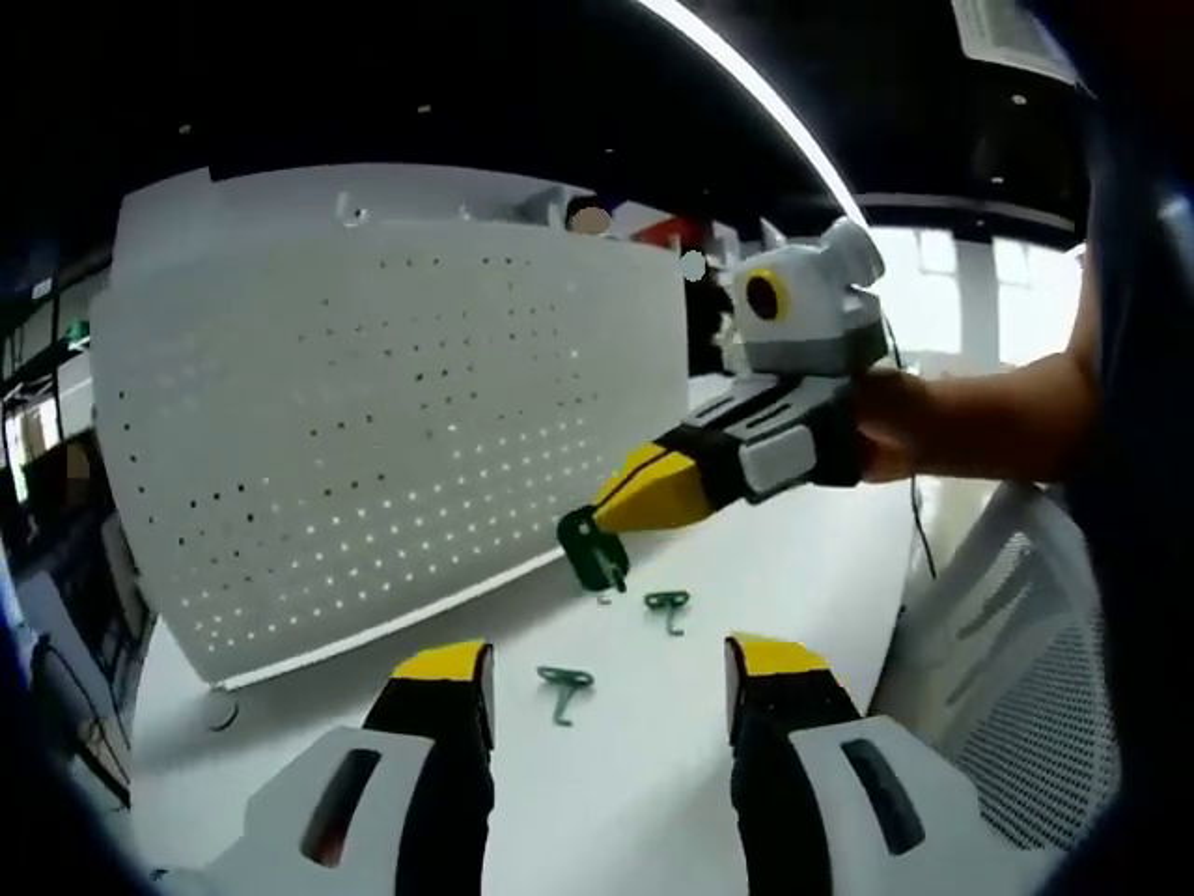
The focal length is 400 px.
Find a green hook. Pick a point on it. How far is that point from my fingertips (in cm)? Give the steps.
Where the fingertips would meet: at (596, 610), depth ~ 12.4 cm
Green hook: at (594, 551), depth ~ 17.1 cm
Forward = object depth - fingertip depth = 17.1 - 12.4 = 4.7 cm
Right of the fingertips ~ -0.2 cm
Down from the fingertips ~ -0.9 cm
Straight-line distance = sqrt(forward**2 + right**2 + down**2) = sqrt(4.7**2 + (-0.2)**2 + (-0.9)**2) = 4.8 cm
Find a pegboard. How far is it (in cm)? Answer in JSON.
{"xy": [374, 411], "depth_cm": 29.4}
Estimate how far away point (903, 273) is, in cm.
365.1
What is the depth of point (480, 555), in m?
0.392
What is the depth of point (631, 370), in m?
0.500
